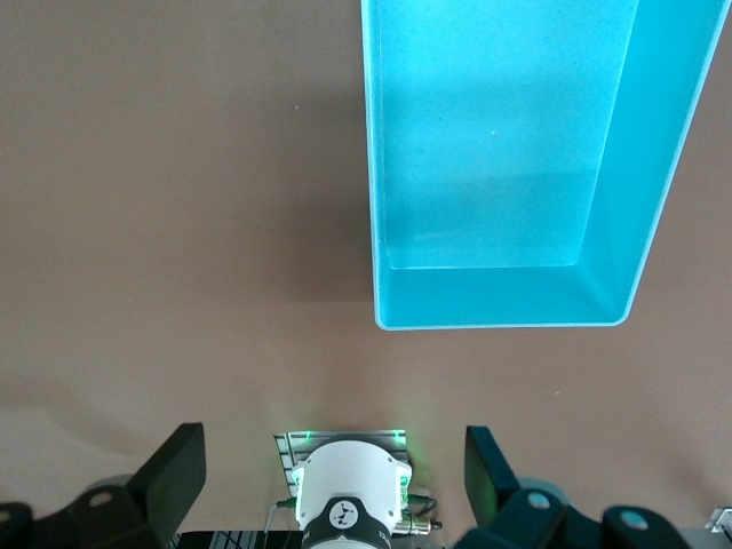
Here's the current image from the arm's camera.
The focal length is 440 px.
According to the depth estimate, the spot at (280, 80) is 41.0 cm from the camera.
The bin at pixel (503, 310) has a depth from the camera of 44.0 cm.
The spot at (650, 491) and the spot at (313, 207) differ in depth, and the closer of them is the spot at (313, 207).
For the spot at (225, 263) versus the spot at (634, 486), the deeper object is the spot at (634, 486).
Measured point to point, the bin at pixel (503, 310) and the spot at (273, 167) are 27.4 cm apart.
